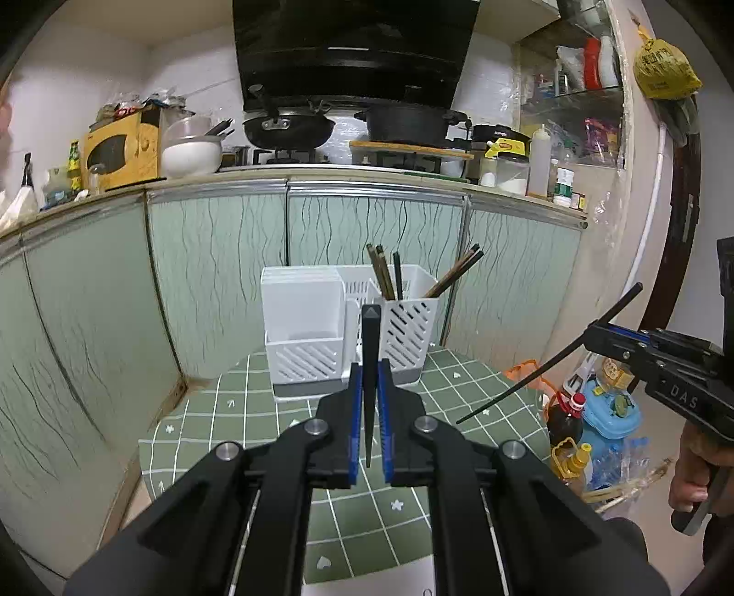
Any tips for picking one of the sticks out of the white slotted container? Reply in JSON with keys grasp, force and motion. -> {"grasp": "pinch near the exposed top end", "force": "light but firm", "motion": "pull out along the stick's axis, clear the rim before moving sideways"}
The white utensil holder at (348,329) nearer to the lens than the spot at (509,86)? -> yes
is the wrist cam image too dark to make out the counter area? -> No, it's bright enough
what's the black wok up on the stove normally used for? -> Frying or stir-frying food
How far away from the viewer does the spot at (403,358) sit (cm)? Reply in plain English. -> From the viewpoint of this photo, the spot at (403,358) is 41.8 centimeters away.
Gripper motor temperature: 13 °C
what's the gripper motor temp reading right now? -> 13 °C
